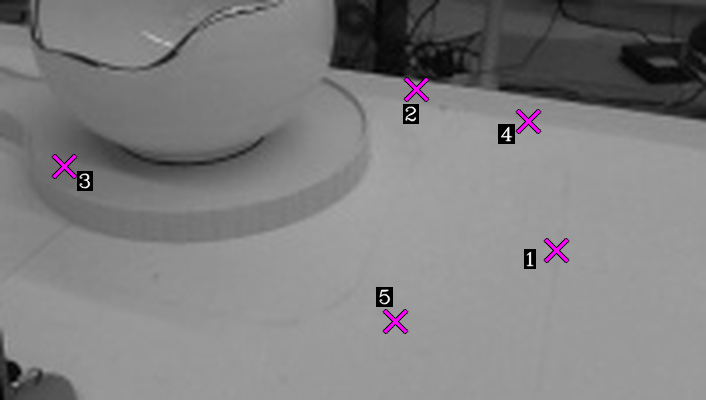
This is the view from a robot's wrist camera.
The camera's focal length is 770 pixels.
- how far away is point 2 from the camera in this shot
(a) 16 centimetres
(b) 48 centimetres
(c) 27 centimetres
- b
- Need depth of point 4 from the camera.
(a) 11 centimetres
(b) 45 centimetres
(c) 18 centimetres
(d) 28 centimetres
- b
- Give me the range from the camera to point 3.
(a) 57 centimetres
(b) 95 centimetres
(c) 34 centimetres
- c
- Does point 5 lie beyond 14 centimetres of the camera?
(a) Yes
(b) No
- a
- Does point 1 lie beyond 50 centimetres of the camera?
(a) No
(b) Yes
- a
